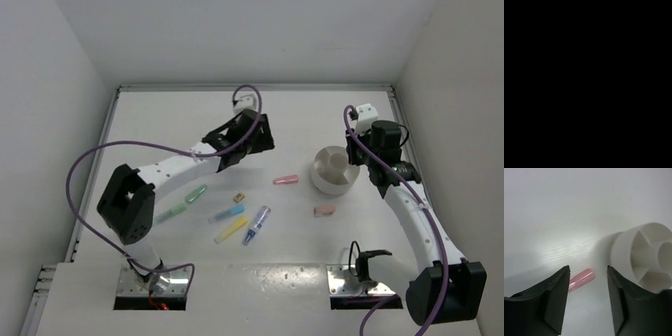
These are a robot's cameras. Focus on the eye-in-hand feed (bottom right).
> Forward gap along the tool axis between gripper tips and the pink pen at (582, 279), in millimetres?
68 millimetres
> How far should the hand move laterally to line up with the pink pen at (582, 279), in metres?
0.019 metres to the left
